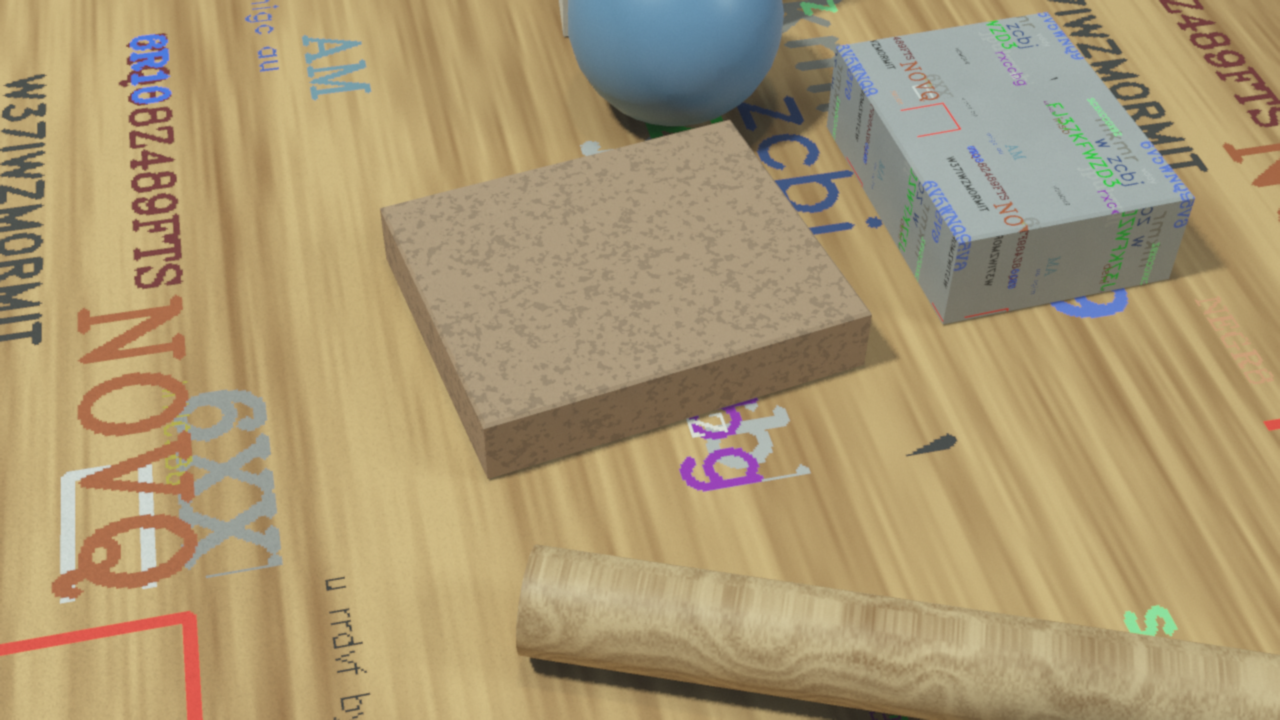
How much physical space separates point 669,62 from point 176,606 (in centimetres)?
20.0

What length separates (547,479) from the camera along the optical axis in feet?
1.354

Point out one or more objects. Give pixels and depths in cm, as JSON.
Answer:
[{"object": "box", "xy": [619, 294], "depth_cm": 43.0}]

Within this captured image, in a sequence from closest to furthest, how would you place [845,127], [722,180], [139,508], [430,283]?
[139,508] < [430,283] < [722,180] < [845,127]

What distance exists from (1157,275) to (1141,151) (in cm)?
3.5

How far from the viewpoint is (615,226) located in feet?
1.471

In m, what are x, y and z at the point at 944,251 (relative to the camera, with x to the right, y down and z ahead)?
(0.080, -0.029, 0.441)

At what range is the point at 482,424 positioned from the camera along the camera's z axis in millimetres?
399

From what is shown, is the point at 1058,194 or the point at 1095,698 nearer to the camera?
the point at 1095,698

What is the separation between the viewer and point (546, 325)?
1.384 ft

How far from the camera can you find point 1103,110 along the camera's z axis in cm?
46.9

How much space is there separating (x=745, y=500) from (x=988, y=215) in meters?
0.101

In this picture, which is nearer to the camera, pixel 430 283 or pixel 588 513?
pixel 588 513

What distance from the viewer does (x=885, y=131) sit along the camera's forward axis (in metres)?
0.465

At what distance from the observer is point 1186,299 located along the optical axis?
1.511 feet

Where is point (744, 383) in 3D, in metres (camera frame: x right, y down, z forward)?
(0.027, 0.006, 0.426)

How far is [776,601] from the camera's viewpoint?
1.171 feet

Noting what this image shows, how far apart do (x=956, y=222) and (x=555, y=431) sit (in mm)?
118
